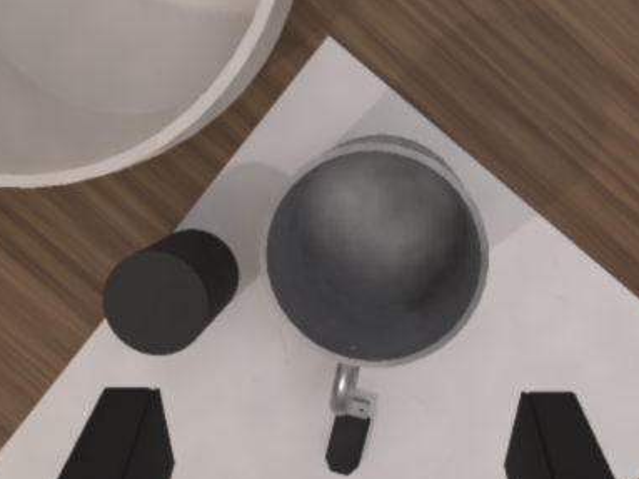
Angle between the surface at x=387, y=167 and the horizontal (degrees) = 0
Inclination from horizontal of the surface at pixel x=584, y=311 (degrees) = 0
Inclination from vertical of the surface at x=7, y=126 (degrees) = 15
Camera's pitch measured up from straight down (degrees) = 14
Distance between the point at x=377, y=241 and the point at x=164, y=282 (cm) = 10.6
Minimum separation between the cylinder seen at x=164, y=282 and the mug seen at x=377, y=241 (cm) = 3.3
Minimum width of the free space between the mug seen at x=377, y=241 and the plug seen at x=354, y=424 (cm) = 2.6
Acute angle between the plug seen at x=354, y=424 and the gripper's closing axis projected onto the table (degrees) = 78
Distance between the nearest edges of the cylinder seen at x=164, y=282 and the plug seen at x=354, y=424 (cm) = 7.9
